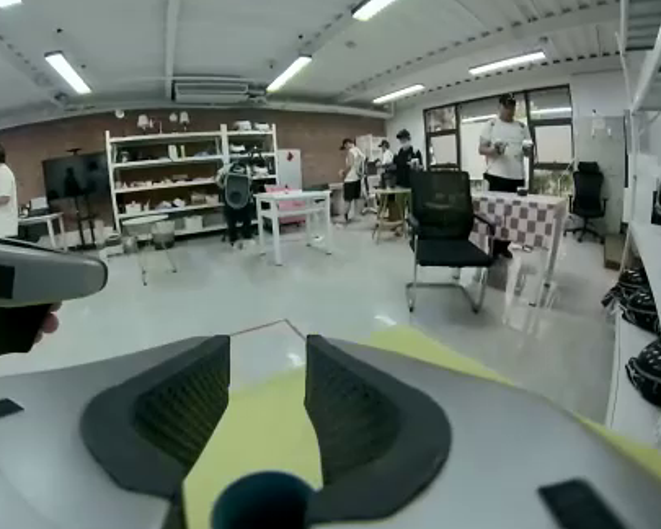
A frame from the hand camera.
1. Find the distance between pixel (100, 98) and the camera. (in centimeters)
228.0 cm
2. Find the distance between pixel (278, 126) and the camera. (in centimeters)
433.5 cm
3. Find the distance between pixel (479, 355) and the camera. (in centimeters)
134.7 cm
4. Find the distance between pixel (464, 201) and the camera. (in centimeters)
178.7 cm
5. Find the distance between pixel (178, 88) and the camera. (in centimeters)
265.5 cm
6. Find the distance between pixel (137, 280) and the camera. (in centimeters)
211.9 cm
